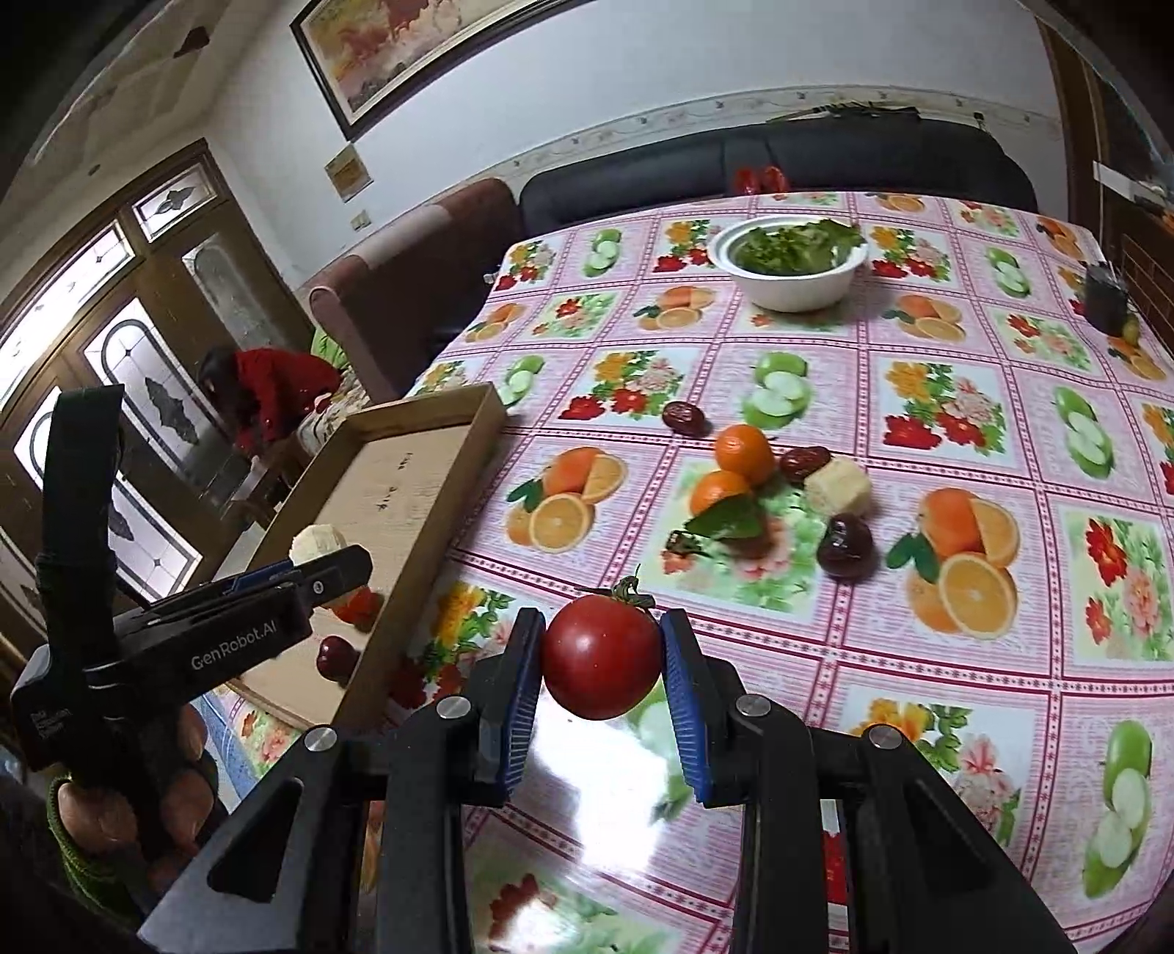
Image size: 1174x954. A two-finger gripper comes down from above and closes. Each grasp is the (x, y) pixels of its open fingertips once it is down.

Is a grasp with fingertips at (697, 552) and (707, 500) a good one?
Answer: No

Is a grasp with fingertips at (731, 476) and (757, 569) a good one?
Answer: Yes

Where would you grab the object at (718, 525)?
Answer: [[669, 535], [776, 511]]

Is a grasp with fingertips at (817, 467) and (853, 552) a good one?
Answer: No

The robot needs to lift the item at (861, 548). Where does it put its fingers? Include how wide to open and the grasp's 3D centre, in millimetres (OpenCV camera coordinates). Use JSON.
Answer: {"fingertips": [[803, 532], [884, 508]], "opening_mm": 49, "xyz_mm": [128, 8, 211]}

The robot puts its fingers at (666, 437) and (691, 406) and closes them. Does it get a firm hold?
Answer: Yes

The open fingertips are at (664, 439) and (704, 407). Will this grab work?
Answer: Yes

